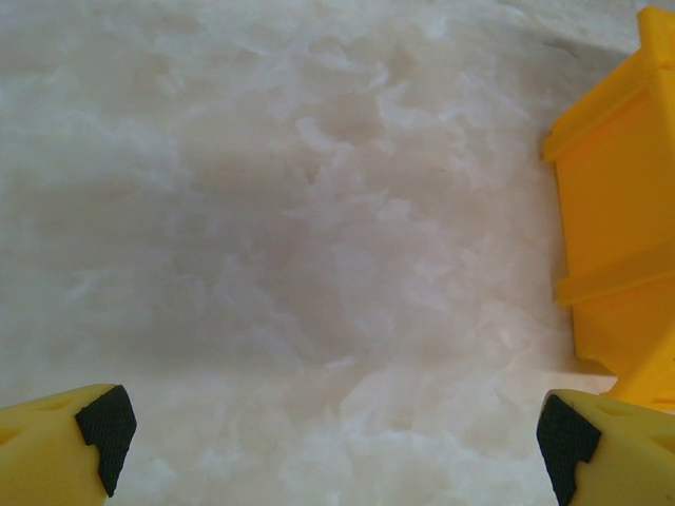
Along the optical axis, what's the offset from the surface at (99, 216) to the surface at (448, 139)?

55mm

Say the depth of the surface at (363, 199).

220mm

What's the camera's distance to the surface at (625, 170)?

194mm

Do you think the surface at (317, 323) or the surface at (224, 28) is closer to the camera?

the surface at (317, 323)

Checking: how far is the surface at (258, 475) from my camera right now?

168mm

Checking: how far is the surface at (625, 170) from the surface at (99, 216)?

247mm

